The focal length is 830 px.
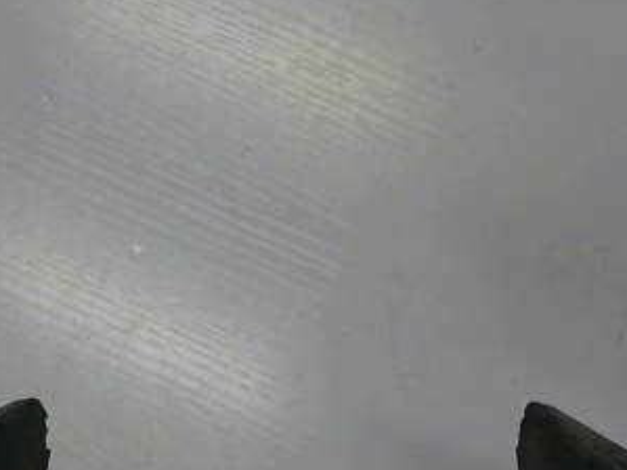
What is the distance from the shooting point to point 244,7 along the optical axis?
309 mm

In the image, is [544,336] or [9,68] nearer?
[544,336]

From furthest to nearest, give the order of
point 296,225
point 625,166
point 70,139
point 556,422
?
point 70,139
point 296,225
point 625,166
point 556,422

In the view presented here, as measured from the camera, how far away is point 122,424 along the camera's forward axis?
32.3 cm

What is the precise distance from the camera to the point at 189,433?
1.037 feet

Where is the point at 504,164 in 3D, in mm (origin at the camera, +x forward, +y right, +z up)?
(287, 65, 24)

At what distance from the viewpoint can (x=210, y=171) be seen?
0.313m

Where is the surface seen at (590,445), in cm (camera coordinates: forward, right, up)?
(11.6, 4.0, -3.0)

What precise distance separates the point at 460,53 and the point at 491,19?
1.5cm

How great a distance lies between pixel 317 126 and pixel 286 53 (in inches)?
1.14

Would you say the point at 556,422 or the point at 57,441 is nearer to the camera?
the point at 556,422

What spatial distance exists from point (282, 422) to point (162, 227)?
3.44 inches

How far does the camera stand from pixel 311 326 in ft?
0.996

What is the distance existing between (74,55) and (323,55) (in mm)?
99

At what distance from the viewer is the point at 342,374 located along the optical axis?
0.988 ft

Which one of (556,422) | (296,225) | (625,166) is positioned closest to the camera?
(556,422)

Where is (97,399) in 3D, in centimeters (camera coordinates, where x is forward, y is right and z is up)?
(32.6, -8.7, -6.6)

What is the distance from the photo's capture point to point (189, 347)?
0.316 m

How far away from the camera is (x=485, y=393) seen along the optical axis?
28.8 centimetres

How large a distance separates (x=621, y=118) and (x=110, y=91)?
0.186 meters

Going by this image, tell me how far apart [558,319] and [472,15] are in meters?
0.108

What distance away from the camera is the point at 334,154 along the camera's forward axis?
0.301 metres

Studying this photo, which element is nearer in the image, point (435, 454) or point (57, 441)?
point (435, 454)
